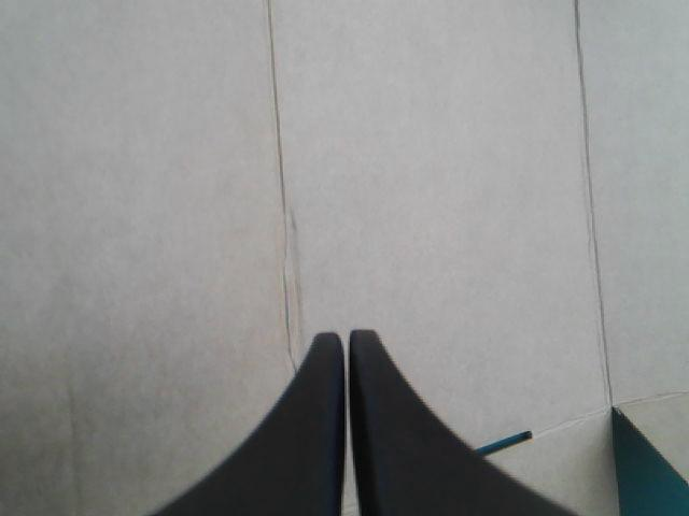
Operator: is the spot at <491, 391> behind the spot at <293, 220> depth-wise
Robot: Yes.
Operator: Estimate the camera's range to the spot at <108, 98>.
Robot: 6.6 in.
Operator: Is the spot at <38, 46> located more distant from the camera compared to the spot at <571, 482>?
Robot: No.
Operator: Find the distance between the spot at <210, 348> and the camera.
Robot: 7.1 in.
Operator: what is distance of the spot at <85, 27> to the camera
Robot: 6.5 in.
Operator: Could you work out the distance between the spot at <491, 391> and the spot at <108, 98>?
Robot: 7.8 in.
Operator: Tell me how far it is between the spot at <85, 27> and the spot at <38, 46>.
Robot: 0.6 in.
